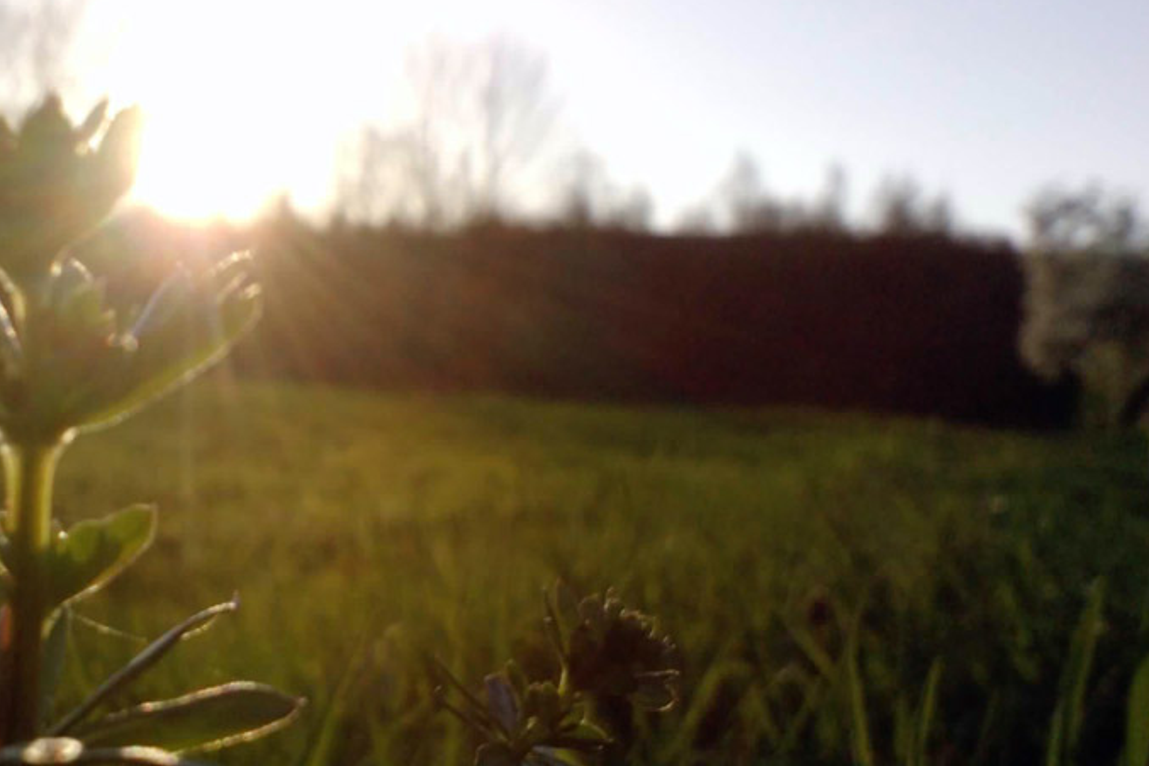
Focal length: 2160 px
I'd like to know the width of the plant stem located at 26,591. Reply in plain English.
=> For the plant stem located at 26,591, the width is 0.3 centimeters.
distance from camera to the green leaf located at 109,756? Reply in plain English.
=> The picture puts the green leaf located at 109,756 at a depth of 15.6 centimeters.
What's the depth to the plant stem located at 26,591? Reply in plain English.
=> From the lens, the plant stem located at 26,591 is about 16.8 centimeters away.
